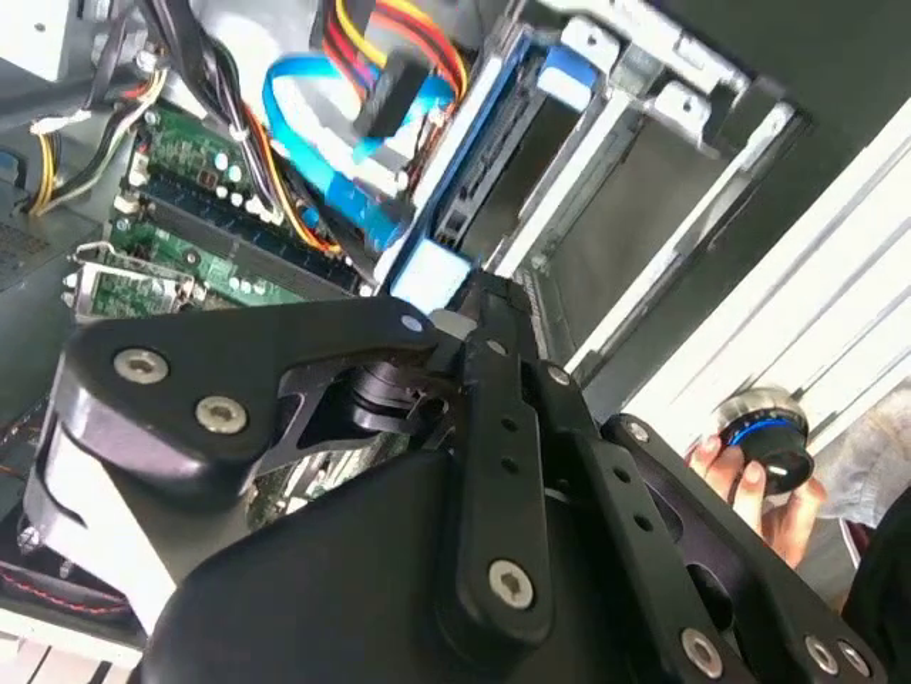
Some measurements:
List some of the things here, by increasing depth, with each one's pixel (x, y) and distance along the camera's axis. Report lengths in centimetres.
- blue ribbon cable: [339, 191], 15.9 cm
- multicolored wire bundle: [360, 61], 16.9 cm
- multicolored wire bundle: [283, 198], 28.0 cm
- multicolored wire bundle: [46, 187], 31.2 cm
- black RAM slot: [218, 228], 31.4 cm
- green circuit board: [180, 144], 31.9 cm
- green circuit board: [227, 284], 36.5 cm
- green circuit board: [114, 297], 37.1 cm

